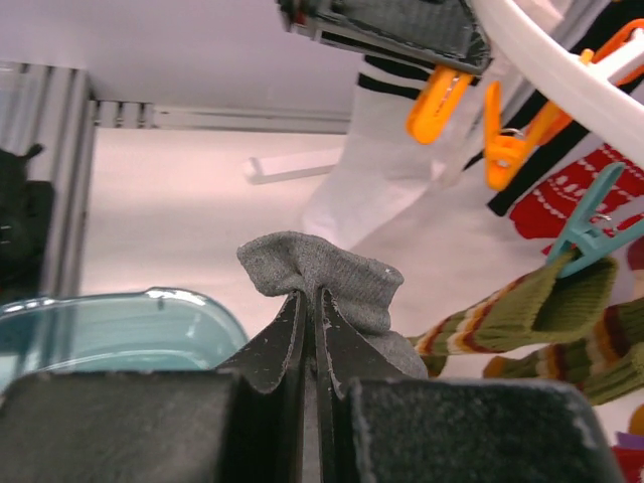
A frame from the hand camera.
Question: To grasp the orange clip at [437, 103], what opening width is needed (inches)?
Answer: 0.7 inches

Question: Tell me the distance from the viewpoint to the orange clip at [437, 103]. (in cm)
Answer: 18.1 centimetres

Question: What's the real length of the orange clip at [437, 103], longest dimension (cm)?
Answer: 3.4 centimetres

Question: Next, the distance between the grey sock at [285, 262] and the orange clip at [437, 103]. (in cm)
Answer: 10.4 centimetres

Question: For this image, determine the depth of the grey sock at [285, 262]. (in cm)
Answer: 14.9 centimetres

